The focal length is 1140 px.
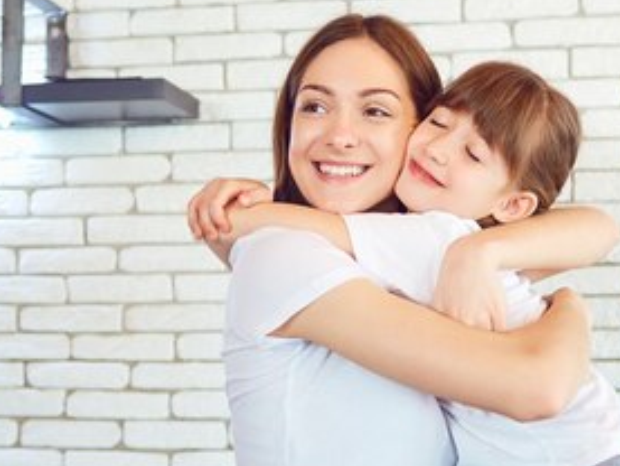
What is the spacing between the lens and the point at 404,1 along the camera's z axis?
2.47 meters

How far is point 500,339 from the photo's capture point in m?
1.32

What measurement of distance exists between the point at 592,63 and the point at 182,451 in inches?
47.6

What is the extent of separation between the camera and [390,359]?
4.25 feet

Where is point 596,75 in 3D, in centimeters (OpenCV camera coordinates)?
(60, -33, 238)

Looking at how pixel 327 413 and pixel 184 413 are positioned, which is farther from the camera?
pixel 184 413

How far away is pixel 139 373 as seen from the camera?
8.27 ft

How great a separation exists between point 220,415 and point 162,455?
0.52ft

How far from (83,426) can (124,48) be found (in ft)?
2.79

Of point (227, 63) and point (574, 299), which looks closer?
point (574, 299)

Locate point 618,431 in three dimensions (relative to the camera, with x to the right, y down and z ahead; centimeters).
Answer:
(41, 26, 147)

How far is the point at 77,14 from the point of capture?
2617 mm

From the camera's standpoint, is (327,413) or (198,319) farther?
(198,319)

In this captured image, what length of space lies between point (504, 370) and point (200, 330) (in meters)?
1.30

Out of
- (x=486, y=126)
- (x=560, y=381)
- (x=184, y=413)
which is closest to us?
(x=560, y=381)

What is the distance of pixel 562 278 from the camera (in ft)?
7.71

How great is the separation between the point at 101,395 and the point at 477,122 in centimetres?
128

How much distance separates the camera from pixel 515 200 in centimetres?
167

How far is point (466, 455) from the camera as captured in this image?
1433mm

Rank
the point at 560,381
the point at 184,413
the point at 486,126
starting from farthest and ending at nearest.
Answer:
the point at 184,413 > the point at 486,126 > the point at 560,381

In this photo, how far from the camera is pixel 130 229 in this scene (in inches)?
100

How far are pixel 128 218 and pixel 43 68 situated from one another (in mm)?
393

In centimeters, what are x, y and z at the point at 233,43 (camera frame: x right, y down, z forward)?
(-17, -41, 255)
